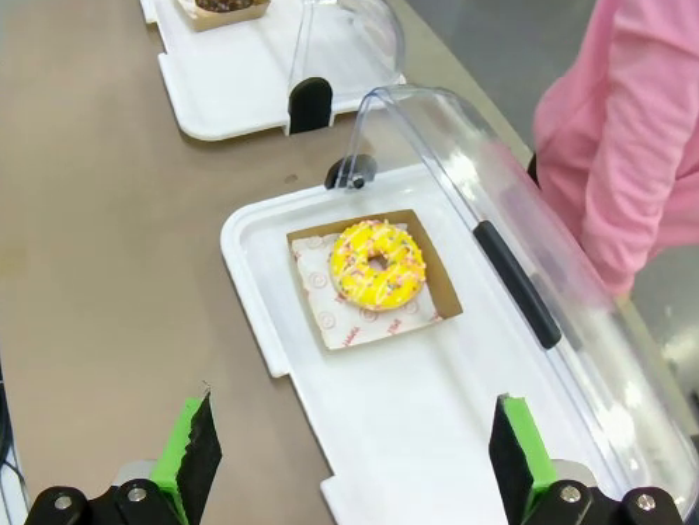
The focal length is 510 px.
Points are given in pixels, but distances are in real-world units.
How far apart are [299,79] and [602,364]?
1.468 feet

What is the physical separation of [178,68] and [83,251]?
291 millimetres

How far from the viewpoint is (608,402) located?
0.963 feet

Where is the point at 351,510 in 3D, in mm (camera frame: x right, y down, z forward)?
(2, 203, 383)

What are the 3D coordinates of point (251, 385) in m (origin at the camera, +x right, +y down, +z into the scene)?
(-0.089, 0.112, 0.448)

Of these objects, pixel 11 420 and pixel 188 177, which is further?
pixel 188 177

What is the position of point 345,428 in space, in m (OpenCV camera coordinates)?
(-0.003, 0.148, 0.436)

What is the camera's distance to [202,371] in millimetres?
447

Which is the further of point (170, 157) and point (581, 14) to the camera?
point (581, 14)

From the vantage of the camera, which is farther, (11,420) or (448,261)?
(448,261)

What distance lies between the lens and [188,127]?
55.9cm

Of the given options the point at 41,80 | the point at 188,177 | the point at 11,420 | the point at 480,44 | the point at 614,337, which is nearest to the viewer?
the point at 614,337

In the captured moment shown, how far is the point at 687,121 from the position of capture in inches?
14.75

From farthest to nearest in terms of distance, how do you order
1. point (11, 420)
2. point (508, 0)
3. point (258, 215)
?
point (508, 0)
point (258, 215)
point (11, 420)

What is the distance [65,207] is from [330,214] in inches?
11.85

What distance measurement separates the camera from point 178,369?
443 millimetres

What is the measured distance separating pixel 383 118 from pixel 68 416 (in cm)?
40.2

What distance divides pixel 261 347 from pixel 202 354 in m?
0.061

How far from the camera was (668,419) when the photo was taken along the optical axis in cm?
30.2

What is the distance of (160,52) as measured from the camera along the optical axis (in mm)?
657

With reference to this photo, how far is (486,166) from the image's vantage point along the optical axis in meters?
0.381

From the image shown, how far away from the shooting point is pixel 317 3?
1.598 feet

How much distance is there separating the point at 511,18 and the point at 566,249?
2.697 meters
